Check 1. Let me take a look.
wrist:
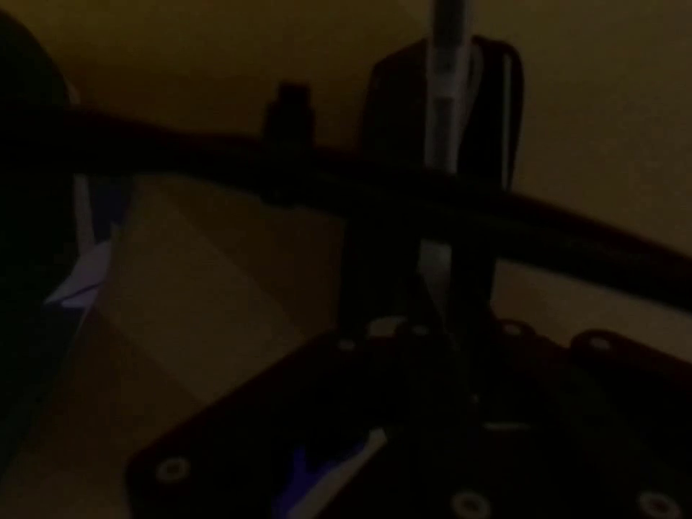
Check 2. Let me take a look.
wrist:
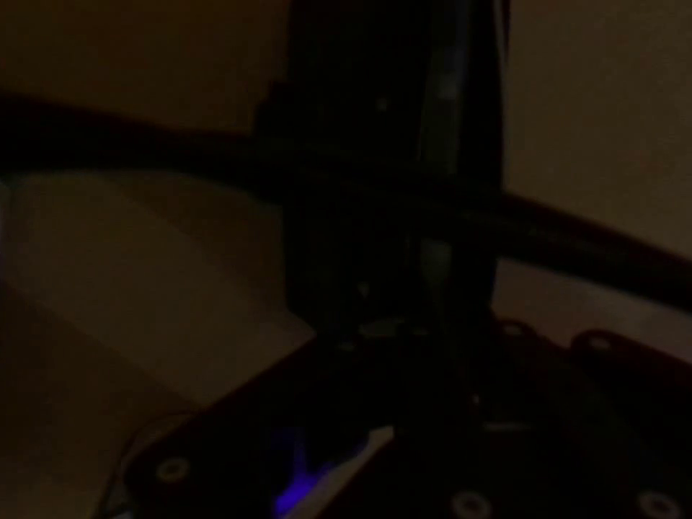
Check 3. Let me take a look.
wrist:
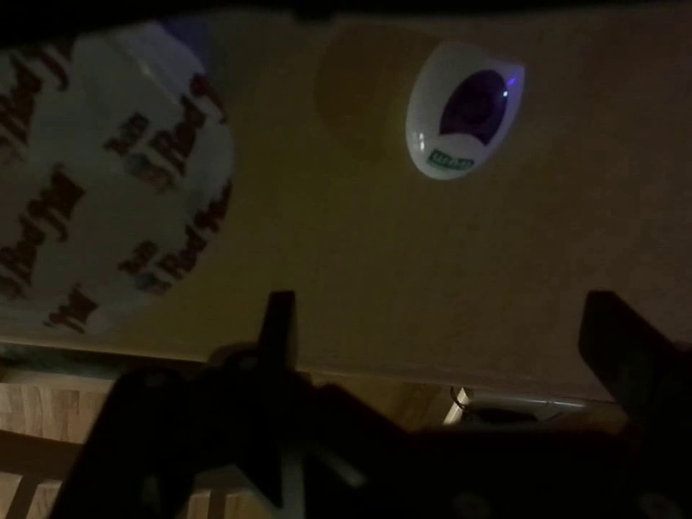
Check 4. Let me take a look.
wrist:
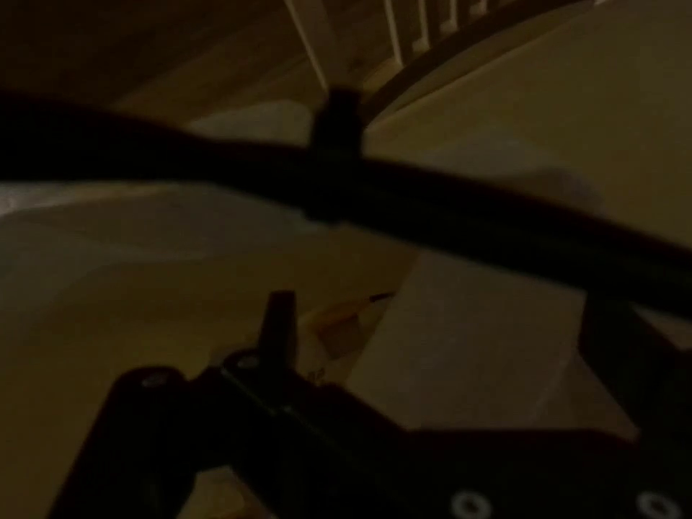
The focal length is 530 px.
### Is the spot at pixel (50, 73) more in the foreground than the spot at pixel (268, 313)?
no

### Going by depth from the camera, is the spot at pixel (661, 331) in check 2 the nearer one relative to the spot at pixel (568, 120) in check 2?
no

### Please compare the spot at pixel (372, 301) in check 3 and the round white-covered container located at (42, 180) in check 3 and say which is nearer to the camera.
round white-covered container located at (42, 180) in check 3

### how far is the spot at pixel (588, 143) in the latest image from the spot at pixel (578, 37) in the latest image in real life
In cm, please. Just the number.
10.6

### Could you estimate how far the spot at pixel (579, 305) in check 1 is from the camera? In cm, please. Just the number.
34.3

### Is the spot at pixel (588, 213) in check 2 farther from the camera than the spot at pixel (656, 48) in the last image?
no

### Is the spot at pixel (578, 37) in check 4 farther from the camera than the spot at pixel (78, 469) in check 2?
yes

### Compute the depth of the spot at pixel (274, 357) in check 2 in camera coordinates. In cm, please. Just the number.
29.5

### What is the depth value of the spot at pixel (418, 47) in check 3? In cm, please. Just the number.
19.7

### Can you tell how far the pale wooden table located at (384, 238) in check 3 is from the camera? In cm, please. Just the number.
24.3

